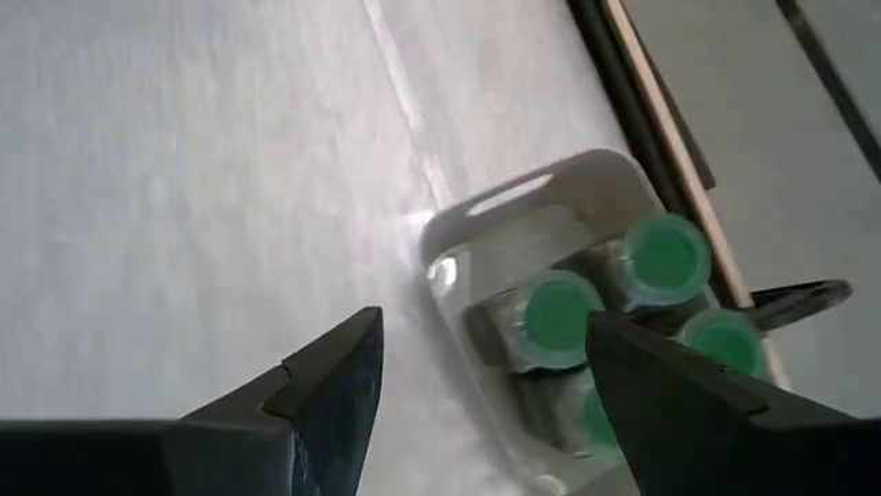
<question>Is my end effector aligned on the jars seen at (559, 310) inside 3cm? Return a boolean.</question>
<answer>False</answer>
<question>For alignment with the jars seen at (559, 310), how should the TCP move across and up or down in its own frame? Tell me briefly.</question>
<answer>Shift 4cm to the right and 5cm down.</answer>
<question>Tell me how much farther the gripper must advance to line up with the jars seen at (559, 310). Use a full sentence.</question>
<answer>To be level with the jars seen at (559, 310), the gripper must still advance 10cm.</answer>
